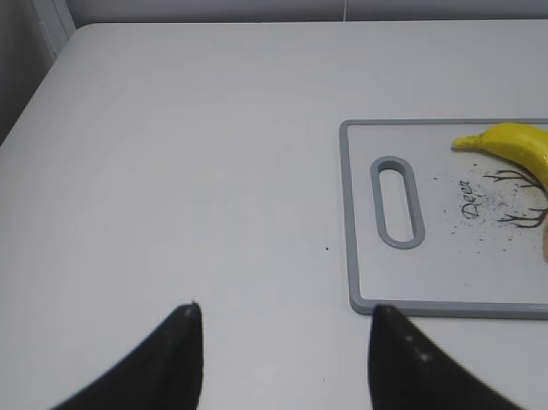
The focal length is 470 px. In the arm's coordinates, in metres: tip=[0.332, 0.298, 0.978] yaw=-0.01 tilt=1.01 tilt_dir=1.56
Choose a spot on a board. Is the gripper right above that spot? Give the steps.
Board: pixel (467, 307)
Going straight down, the gripper lands: below the image
Error right in the image: about 0.144 m
Error up in the image: about 0.118 m
Image right, in the arm's axes = (cos(yaw), sin(yaw)) = (cos(-0.01), sin(-0.01)) = (1.000, -0.010)
Image up, in the arm's axes = (-sin(yaw), cos(yaw)) = (0.010, 1.000)
Move = error right * image right + error up * image up = 0.144 * (1.000, -0.010) + 0.118 * (0.010, 1.000) = (0.145, 0.117) m
New position = tip + move = (0.332, 0.298) + (0.145, 0.117) = (0.477, 0.415) m
Length of the move = sqrt(0.145^2 + 0.117^2) = 0.186 m
Lined up (within 0.02 m)? 0.186 >= 0.02, so no
